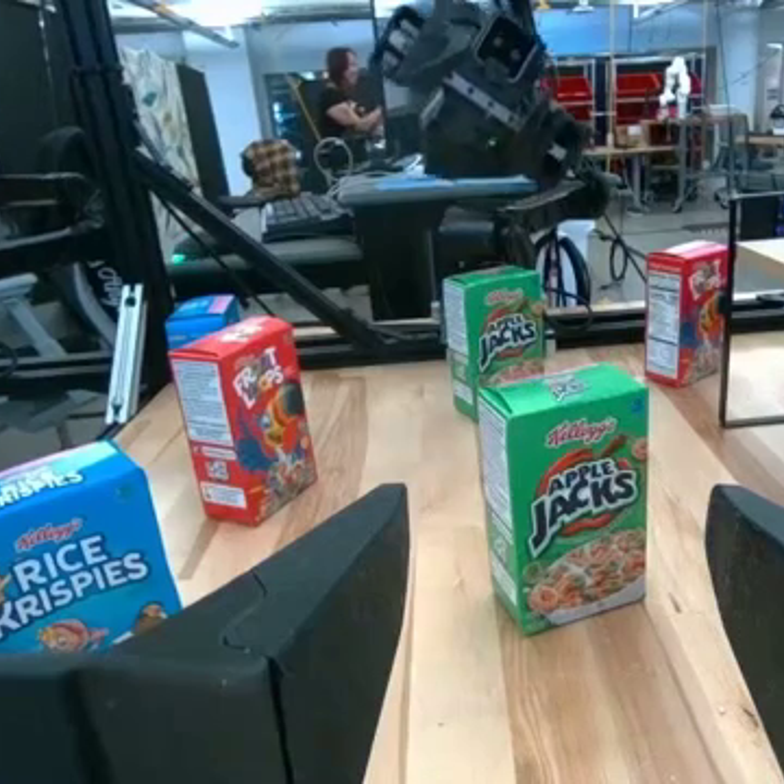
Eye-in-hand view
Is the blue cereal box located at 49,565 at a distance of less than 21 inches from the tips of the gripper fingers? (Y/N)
Y
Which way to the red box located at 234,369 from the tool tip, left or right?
left
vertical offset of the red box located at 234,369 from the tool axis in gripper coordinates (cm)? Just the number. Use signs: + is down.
8.0
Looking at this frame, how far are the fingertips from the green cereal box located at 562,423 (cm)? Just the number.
20.9
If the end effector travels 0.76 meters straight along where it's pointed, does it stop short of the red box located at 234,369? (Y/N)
N
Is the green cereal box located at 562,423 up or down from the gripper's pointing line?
down
